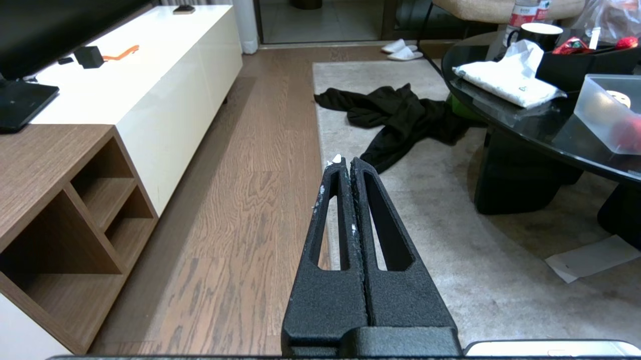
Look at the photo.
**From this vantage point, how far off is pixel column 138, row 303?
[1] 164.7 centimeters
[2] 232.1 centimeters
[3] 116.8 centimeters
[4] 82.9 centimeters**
4

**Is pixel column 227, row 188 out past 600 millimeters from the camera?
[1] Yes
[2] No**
1

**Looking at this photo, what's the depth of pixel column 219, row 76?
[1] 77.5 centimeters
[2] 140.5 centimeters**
2

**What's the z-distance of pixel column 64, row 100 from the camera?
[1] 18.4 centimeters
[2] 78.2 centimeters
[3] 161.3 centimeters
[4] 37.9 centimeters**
2

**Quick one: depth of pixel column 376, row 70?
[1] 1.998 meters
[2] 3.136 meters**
1

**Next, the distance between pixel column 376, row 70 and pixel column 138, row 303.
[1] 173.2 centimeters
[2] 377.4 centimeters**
1

